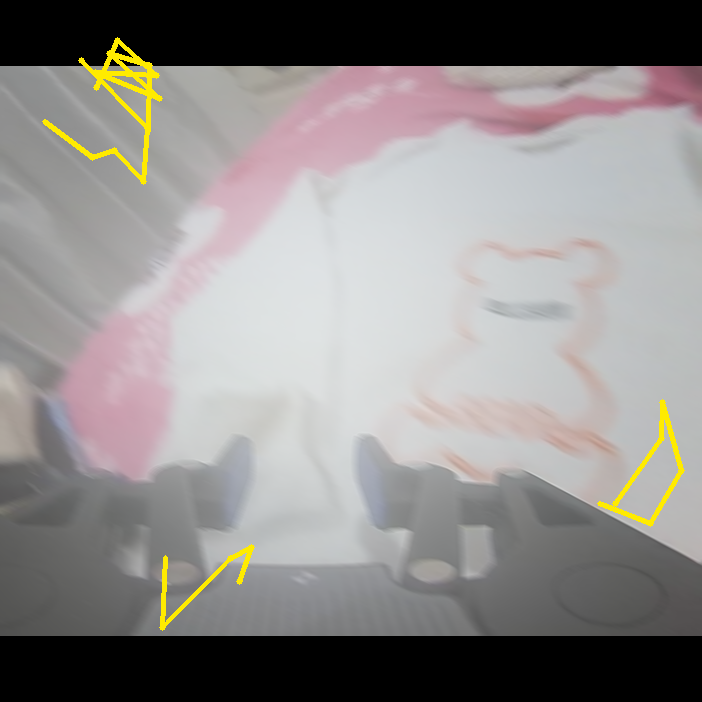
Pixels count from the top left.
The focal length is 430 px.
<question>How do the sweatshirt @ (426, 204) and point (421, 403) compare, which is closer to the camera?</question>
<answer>point (421, 403)</answer>
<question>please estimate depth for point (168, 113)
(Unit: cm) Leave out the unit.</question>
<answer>119.6</answer>
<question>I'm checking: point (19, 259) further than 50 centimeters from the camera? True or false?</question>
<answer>true</answer>
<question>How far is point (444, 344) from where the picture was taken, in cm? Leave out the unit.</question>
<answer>27.5</answer>
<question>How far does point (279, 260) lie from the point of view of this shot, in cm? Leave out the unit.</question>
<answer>41.5</answer>
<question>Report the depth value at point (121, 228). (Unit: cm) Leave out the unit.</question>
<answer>122.3</answer>
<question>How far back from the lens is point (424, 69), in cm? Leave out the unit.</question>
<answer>54.1</answer>
